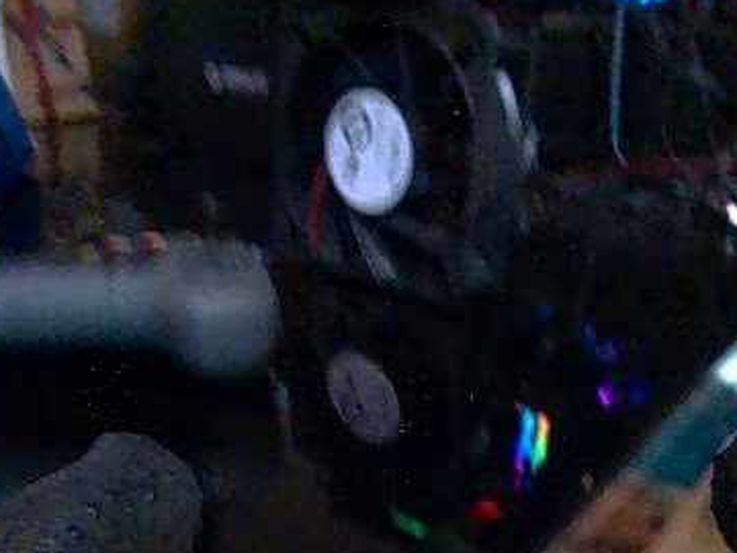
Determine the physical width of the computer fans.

Around 124 mm.

